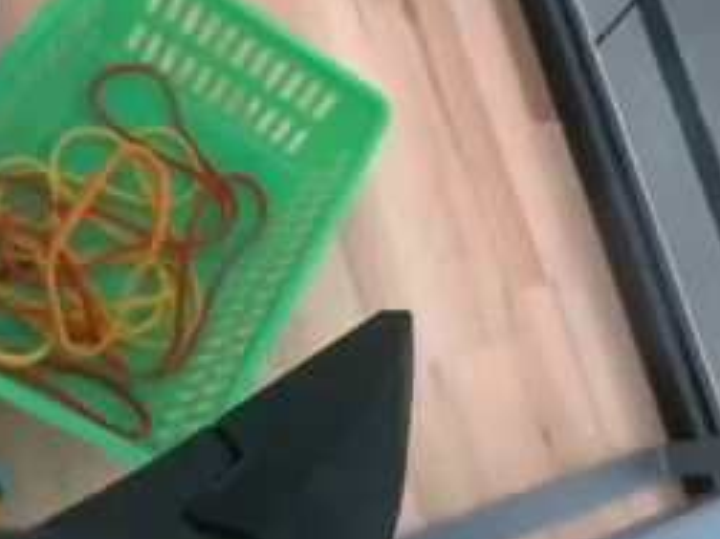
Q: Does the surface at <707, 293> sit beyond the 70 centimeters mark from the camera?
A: yes
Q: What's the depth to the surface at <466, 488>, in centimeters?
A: The surface at <466, 488> sits about 37.6 centimeters away.
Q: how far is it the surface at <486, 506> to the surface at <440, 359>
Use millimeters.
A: roughly 61 millimeters
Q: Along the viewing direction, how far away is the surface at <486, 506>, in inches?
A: Its depth is about 14.8 inches.
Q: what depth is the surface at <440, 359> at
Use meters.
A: I'd say 0.387 meters.
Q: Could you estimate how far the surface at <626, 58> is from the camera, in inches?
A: It's roughly 65.3 inches from the lens.
